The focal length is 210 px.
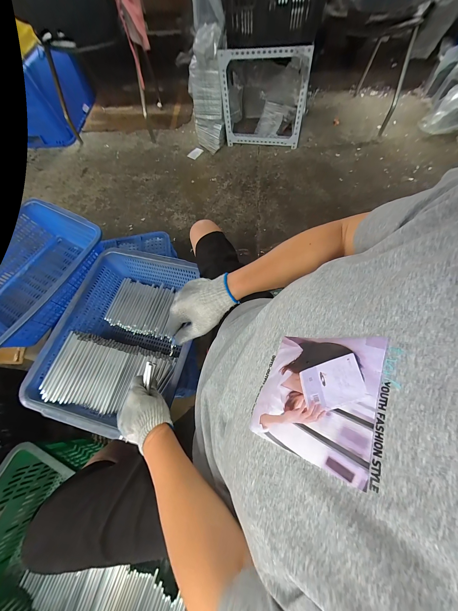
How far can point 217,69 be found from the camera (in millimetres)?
1033

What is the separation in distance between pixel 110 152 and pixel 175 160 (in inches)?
18.63

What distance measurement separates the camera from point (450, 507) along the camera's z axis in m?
0.098

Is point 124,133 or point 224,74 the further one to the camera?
point 124,133

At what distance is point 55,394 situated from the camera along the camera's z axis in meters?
0.500

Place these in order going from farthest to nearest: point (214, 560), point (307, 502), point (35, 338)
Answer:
point (35, 338)
point (214, 560)
point (307, 502)

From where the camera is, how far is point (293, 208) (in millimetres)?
1171

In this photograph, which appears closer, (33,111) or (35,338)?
(35,338)

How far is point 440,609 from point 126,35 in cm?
189.7

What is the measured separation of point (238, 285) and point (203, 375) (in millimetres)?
201

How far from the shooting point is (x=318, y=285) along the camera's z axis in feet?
0.742

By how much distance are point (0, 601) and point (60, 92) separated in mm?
2352

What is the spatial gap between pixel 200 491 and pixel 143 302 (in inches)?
19.74

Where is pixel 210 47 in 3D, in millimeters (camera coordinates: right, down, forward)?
(-86, -1191, 992)

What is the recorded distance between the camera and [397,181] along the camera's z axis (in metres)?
1.250

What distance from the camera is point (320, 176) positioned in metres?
1.255

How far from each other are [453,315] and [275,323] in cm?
13.9

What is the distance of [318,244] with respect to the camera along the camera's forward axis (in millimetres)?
304

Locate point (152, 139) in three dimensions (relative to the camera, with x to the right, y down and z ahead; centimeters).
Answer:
(-50.8, -109.7, 141.8)

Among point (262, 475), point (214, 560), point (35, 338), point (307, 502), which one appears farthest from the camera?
point (35, 338)

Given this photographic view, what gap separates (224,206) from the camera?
1.205 m

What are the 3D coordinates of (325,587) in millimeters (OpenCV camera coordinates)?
(50, 145, 110)

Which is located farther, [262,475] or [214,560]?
[214,560]
